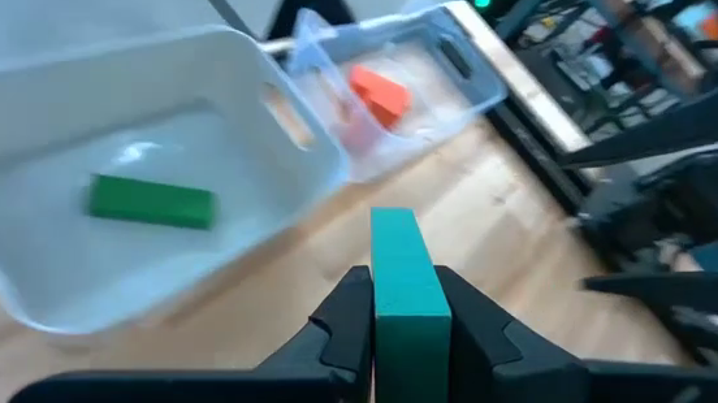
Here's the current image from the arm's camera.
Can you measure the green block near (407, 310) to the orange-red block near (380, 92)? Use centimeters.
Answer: 35.0
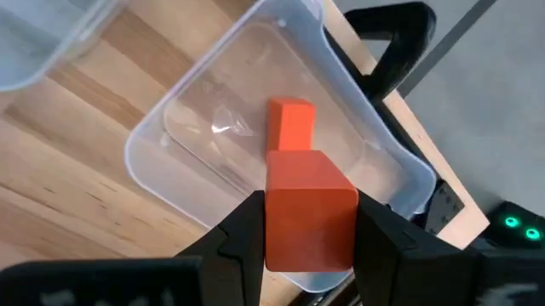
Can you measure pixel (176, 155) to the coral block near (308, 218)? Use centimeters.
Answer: 18.1
